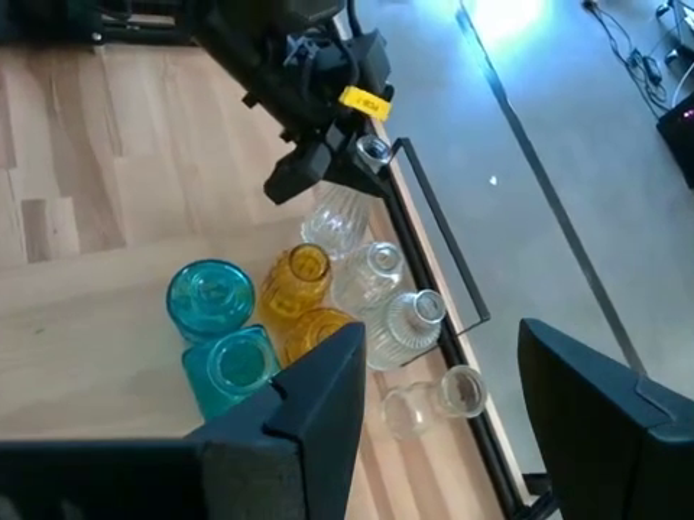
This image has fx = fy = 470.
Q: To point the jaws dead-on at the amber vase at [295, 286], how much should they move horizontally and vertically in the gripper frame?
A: left by 10.1 cm / down by 10.7 cm
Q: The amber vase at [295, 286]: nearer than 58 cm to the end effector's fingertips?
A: yes
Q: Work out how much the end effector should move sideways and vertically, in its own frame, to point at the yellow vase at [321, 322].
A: left by 7.9 cm / down by 13.5 cm
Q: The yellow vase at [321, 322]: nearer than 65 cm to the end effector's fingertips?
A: yes
